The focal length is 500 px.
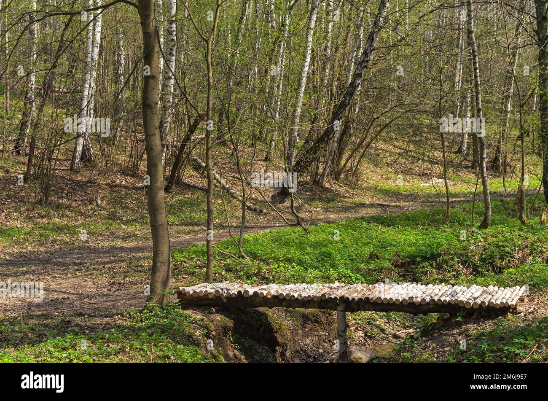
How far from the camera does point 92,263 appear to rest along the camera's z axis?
10.7 meters

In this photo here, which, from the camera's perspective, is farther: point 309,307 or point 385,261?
point 385,261

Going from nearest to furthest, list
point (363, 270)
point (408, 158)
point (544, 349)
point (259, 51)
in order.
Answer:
point (544, 349) < point (363, 270) < point (259, 51) < point (408, 158)

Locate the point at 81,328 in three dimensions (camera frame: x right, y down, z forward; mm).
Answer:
(-2582, 1723, 6711)

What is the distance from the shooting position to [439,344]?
23.4 feet

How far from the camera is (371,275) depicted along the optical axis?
10.4 m

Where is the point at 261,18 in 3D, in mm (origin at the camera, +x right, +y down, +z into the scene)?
(-773, -11317, 31016)

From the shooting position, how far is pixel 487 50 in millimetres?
12117

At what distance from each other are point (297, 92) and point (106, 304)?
34.3 feet

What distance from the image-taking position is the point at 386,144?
90.6 ft

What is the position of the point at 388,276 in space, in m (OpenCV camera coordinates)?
(2.43, 1.61, 10.55)

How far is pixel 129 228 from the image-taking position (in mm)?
13844

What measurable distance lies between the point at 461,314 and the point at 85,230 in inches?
375

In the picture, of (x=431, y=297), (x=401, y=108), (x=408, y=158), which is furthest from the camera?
(x=408, y=158)

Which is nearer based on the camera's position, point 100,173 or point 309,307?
point 309,307

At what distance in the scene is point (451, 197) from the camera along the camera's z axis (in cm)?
1891

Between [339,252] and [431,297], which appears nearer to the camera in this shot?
[431,297]

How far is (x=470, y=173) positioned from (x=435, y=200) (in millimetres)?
6469

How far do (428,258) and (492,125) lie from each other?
14.9 metres

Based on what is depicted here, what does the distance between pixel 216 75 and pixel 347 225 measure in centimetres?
570

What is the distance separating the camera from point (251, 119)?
1048 centimetres

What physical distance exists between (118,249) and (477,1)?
10897 millimetres

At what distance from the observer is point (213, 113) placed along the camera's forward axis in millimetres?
12695
